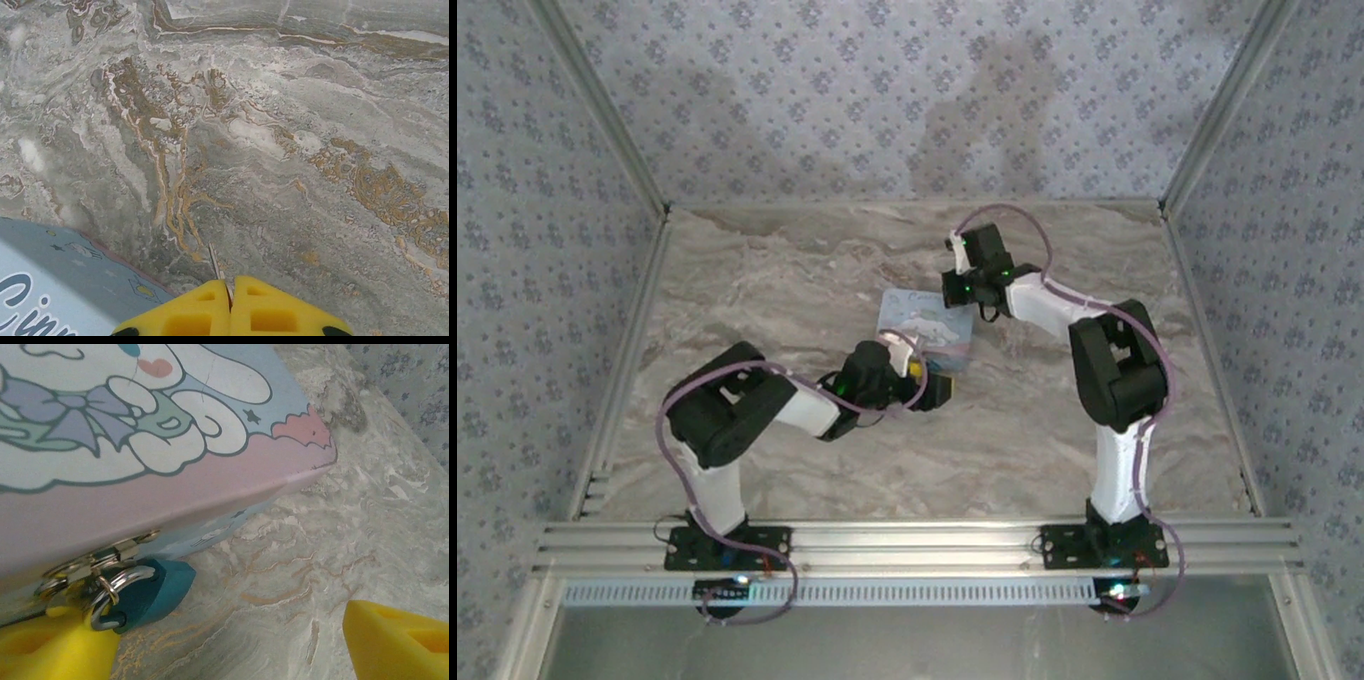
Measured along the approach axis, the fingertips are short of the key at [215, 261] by 0.061 metres.
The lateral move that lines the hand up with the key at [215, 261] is 0.007 metres to the left.
